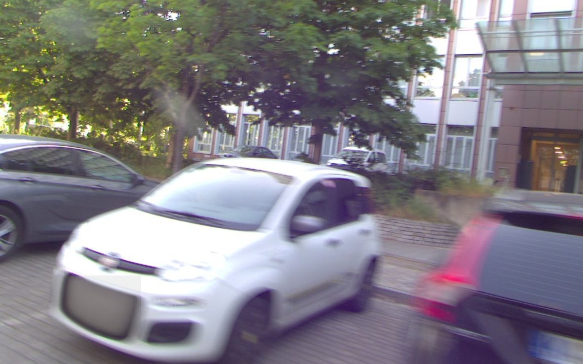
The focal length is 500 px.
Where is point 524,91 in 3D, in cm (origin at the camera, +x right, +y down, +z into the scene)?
(885, -331, 1875)

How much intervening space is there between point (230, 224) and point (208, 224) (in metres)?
0.17

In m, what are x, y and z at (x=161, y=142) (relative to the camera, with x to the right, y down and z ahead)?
(-8.70, -2.60, 33.49)

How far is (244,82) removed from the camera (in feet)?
54.8

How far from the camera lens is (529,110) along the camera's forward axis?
61.0 ft

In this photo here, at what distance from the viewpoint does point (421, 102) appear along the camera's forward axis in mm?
26175

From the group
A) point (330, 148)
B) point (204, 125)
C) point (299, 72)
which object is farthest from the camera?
point (330, 148)

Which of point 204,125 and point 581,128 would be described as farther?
point 581,128

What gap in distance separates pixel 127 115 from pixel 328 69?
9978mm

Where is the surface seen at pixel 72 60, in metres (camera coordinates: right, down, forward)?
(-6.88, -3.69, 15.60)

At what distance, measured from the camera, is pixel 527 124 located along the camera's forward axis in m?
18.6

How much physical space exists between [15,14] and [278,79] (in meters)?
11.7

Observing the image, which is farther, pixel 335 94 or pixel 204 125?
pixel 204 125

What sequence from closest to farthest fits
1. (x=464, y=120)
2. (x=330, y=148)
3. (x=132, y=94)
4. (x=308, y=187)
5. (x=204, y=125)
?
(x=308, y=187) < (x=204, y=125) < (x=132, y=94) < (x=464, y=120) < (x=330, y=148)

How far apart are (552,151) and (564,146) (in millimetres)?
2592

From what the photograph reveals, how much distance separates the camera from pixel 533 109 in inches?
730

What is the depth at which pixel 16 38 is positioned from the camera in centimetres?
1906

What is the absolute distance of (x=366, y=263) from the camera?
527cm

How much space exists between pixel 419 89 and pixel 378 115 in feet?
49.2

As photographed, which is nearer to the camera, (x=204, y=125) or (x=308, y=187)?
(x=308, y=187)

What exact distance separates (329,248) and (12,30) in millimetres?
18583

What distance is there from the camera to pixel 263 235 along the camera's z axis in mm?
3658

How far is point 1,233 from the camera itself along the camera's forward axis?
5.71 metres
